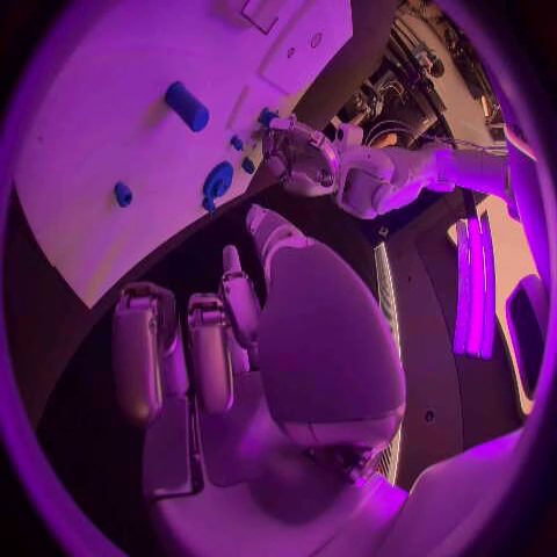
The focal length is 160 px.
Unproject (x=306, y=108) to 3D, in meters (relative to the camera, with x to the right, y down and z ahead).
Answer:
(0.075, -0.317, 0.277)

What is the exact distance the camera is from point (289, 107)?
221 millimetres

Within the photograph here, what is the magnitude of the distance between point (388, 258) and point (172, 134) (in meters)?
2.620

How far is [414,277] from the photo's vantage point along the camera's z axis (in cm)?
147.1

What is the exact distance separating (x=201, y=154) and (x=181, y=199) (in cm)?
6.2

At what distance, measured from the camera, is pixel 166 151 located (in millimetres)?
111

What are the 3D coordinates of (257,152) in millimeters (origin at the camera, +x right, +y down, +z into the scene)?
(-37, -210, 285)

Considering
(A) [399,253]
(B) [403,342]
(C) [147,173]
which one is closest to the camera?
(C) [147,173]

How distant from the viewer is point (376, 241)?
7.233 ft

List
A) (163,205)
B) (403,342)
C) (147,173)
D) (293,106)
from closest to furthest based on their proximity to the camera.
1. (147,173)
2. (163,205)
3. (293,106)
4. (403,342)

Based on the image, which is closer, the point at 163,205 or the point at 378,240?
the point at 163,205

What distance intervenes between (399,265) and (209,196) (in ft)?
7.850

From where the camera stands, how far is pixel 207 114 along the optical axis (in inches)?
3.03

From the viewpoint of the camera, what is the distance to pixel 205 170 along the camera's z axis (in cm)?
19.6

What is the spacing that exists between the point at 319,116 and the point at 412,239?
2.313 meters

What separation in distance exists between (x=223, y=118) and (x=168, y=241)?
191mm

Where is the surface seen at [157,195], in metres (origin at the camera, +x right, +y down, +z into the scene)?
(-0.137, -0.078, 0.142)

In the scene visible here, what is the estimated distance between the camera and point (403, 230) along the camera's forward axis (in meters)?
1.960

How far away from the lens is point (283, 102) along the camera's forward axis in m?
0.196

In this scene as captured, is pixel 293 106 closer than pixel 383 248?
Yes

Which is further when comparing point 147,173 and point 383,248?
point 383,248

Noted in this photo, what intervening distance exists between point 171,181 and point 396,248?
8.771 ft

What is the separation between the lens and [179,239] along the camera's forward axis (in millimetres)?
272
